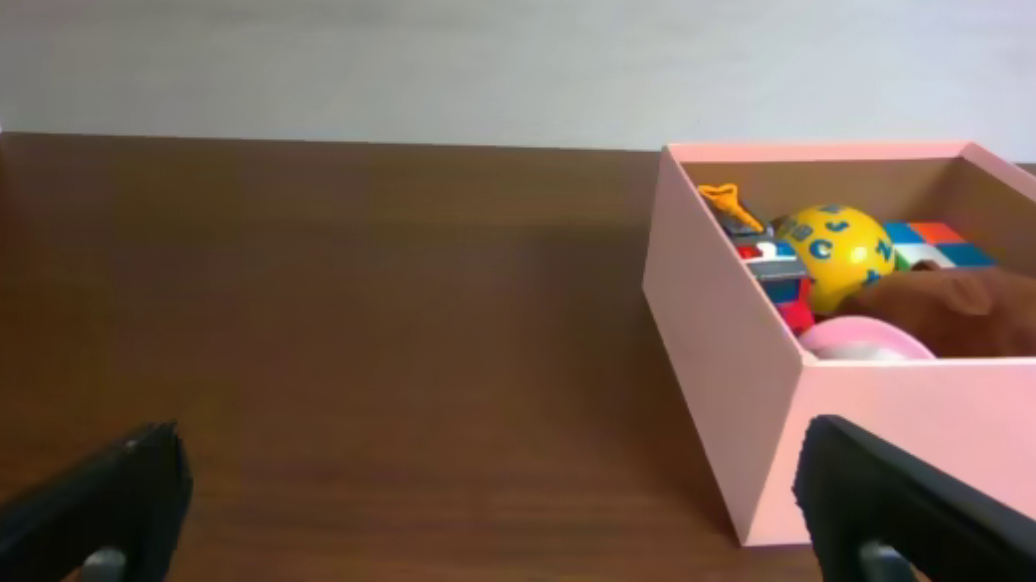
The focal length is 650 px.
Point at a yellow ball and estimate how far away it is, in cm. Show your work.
Location: (839, 242)
Edge pixels: (820, 208), (858, 289)
Size in the image = sqrt((858 - 820)**2 + (289 - 208)**2) = 89 px
Actual size ~ 5.2 cm
Distance = focal length * actual size / size in the image = 650 * 5.2 / 89 = 38.0 cm
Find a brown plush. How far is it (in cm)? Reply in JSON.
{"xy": [977, 311], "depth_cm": 29.0}
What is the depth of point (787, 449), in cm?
23.7
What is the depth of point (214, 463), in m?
0.304
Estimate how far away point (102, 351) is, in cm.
37.3
